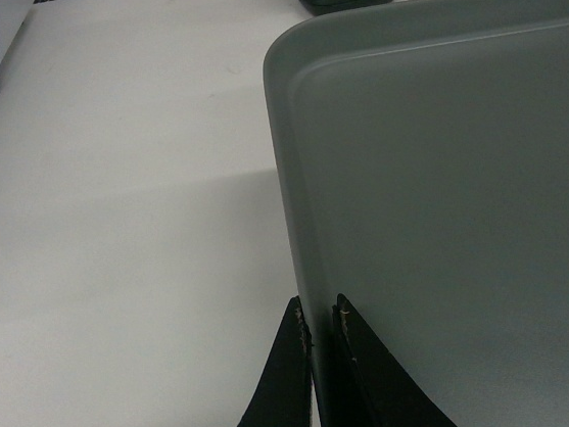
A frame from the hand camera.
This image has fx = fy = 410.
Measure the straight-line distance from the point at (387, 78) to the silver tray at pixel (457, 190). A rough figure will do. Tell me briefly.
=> Just about 6 cm.
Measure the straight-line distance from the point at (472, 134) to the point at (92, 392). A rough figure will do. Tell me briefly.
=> Just about 19 cm.
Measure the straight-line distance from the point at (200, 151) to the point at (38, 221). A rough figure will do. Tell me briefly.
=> Just about 11 cm.
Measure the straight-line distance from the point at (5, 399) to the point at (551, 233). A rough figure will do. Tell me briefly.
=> Just about 23 cm.
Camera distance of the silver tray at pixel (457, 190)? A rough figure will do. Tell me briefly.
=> About 13 cm from the camera.
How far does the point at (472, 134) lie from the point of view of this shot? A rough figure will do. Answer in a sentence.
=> Its depth is about 14 cm.
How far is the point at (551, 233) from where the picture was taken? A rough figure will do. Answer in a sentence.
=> The point at (551, 233) sits about 11 cm away.
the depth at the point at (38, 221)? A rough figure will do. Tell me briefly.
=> Somewhere near 25 cm.
